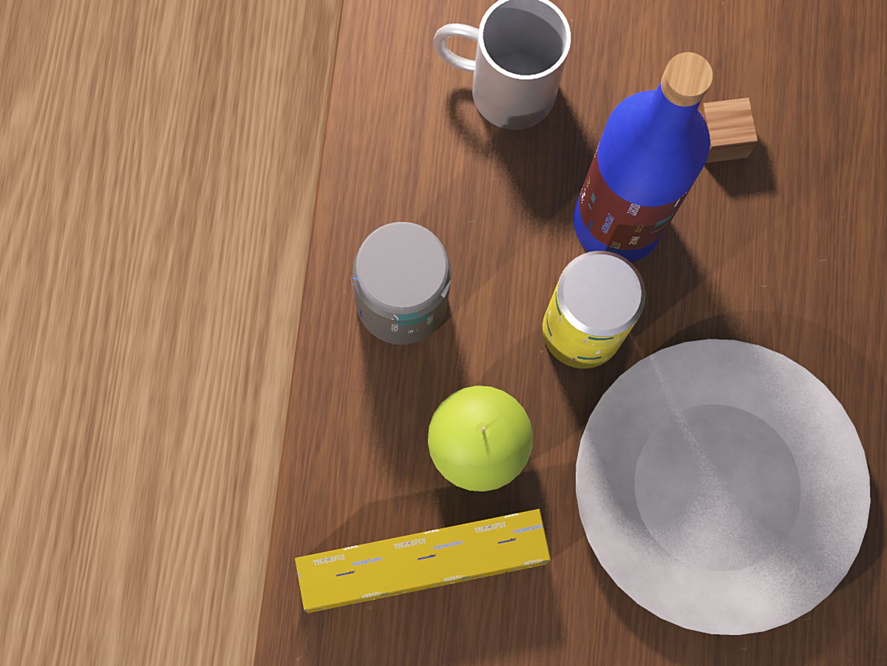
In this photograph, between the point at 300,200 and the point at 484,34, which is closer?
the point at 484,34

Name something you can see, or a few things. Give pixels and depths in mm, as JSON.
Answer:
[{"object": "plate", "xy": [723, 487], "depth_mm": 1149}, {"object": "jar", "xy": [401, 283], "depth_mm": 1073}]

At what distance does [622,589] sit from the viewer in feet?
3.636

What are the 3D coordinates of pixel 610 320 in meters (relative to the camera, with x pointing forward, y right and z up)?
(1.056, 0.123, 0.009)

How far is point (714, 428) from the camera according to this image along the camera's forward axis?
116.0cm

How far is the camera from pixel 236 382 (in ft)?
6.534

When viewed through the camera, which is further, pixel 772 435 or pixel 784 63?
pixel 784 63

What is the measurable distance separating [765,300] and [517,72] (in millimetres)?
285

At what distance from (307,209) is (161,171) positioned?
217 millimetres

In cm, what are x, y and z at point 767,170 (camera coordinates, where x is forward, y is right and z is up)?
(121.7, 27.5, 13.8)

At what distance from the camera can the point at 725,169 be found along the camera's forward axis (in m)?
1.216

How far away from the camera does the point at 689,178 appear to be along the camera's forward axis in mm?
1013

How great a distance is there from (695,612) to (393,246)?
36.7 centimetres

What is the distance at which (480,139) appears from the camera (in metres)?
1.216

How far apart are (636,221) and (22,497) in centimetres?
116.4

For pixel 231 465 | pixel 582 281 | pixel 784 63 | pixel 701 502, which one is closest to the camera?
pixel 582 281

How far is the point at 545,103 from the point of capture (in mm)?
1186

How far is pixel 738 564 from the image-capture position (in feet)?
3.724
